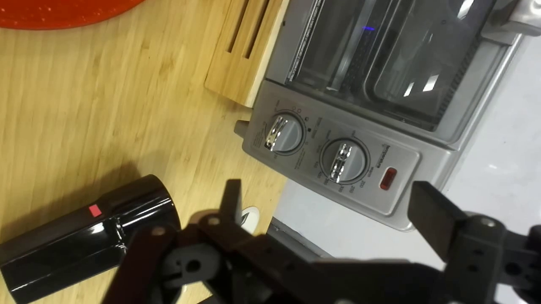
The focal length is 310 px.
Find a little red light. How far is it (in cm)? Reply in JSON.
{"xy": [387, 178], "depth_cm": 26.8}
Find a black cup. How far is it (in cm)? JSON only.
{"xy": [90, 236], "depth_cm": 26.7}
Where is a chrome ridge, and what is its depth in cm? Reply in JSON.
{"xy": [340, 163], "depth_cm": 26.7}
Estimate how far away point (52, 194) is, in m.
0.276
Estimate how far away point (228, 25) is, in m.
0.328
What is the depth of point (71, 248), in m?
0.262
